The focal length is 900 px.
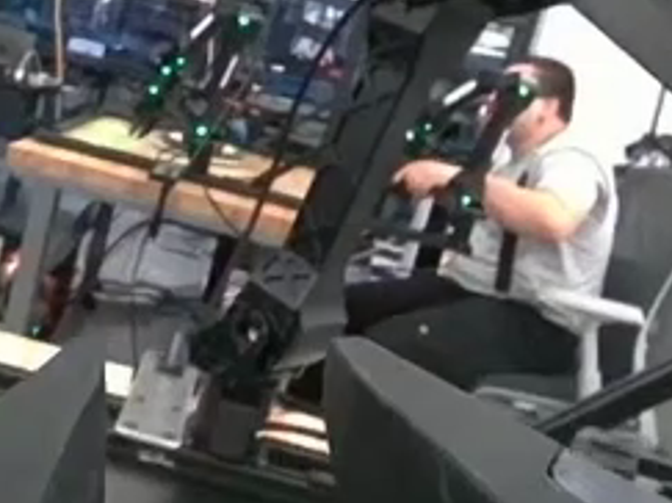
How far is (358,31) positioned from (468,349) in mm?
1722

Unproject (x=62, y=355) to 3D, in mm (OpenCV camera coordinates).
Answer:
(-30, 12, 97)

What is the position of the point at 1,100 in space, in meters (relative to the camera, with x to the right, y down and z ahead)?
(-1.408, -0.639, 3.587)

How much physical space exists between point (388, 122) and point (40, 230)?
4.745 ft

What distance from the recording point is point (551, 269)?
7.843 feet

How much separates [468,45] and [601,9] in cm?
9.1

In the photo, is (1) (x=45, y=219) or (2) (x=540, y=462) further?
(1) (x=45, y=219)

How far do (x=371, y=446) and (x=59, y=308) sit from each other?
263.9 centimetres

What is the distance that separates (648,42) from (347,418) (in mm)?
486

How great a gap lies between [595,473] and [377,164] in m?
0.554

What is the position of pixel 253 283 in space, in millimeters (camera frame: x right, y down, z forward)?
(-62, 23, 653)

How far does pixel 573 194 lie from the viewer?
2.271 m

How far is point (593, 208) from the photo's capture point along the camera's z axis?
2317mm

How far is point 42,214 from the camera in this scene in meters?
1.901

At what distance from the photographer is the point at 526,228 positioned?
227.8cm

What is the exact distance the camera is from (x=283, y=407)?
0.762 m

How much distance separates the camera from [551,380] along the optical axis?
2.380 meters

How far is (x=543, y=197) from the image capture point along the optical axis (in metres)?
2.260

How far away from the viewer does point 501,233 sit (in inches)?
93.38
